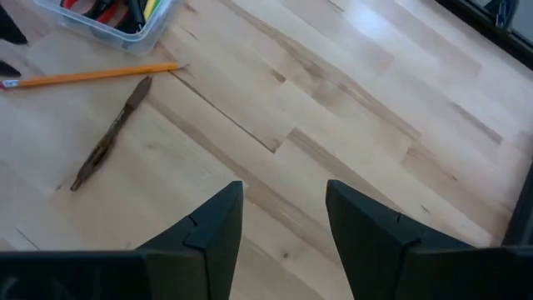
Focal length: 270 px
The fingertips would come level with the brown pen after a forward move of 6.9 in.
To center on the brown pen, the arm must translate left.
